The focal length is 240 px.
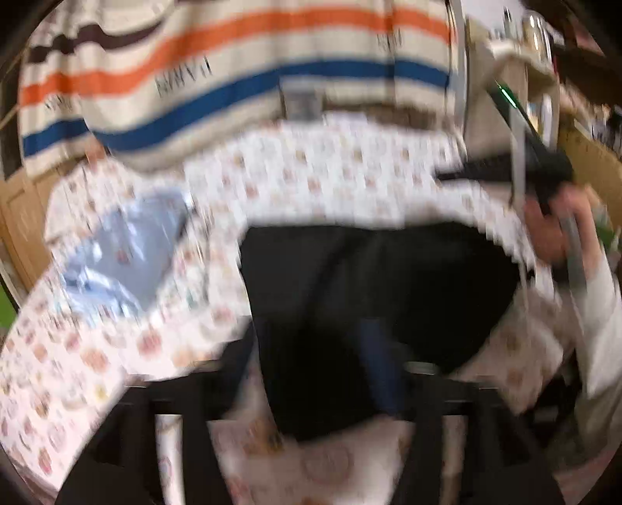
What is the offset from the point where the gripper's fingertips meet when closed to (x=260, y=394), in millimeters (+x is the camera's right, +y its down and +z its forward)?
(-39, 71, 34)

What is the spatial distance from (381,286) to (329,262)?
6.5 centimetres

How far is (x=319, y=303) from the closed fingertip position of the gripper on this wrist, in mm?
102

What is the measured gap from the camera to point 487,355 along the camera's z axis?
0.589 ft

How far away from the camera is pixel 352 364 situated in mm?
184

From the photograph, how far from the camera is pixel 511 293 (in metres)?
0.24

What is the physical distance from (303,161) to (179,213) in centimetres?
28.3

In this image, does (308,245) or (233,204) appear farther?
(233,204)

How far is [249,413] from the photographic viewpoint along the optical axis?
0.492 ft

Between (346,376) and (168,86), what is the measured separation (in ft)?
1.64

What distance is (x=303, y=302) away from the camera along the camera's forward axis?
232 mm

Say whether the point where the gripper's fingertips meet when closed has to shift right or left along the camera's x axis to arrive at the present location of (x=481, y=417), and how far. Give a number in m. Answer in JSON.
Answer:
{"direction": "right", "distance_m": 0.047}

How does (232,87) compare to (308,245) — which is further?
(232,87)

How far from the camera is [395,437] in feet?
0.43

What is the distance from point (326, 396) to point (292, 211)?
0.32 meters

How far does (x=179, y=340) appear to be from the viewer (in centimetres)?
20.2

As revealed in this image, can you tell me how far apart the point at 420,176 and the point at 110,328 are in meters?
0.68

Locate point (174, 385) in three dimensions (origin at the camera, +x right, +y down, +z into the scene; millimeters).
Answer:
(-46, 43, 64)

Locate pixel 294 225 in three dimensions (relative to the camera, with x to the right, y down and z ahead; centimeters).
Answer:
(-2.2, -4.7, 32.8)

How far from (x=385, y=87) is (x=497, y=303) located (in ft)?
1.75

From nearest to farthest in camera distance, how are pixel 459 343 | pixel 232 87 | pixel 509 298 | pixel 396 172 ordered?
pixel 459 343 → pixel 509 298 → pixel 232 87 → pixel 396 172

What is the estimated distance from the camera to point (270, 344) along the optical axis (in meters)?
0.20

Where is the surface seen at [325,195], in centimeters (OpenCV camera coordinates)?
(3.3, -13.3, 48.4)

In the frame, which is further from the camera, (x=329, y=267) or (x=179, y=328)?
(x=329, y=267)

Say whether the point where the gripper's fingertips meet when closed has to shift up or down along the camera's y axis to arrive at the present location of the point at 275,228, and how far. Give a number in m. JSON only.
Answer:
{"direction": "up", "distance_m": 0.076}

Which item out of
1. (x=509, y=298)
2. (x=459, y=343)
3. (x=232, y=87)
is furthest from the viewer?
(x=232, y=87)

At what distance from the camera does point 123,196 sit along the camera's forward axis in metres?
0.40
